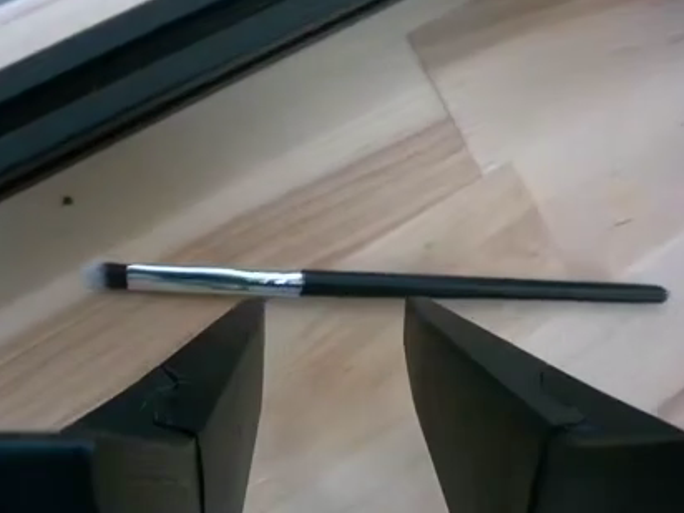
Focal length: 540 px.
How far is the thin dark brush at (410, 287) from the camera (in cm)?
14.6
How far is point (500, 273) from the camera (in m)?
0.145
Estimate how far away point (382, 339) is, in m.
0.139
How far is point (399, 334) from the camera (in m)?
0.140
